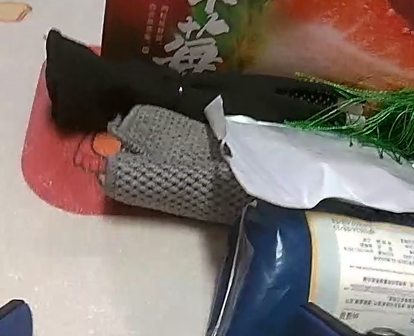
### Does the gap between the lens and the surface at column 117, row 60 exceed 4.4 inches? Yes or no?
yes

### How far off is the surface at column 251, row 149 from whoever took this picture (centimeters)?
roughly 20.2 centimeters

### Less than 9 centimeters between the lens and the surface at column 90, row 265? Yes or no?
no

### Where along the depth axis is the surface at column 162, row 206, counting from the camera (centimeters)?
roughly 21.2 centimeters

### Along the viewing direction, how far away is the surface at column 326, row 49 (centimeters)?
roughly 27.2 centimeters

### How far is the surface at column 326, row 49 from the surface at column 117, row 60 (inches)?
roughly 5.2 inches

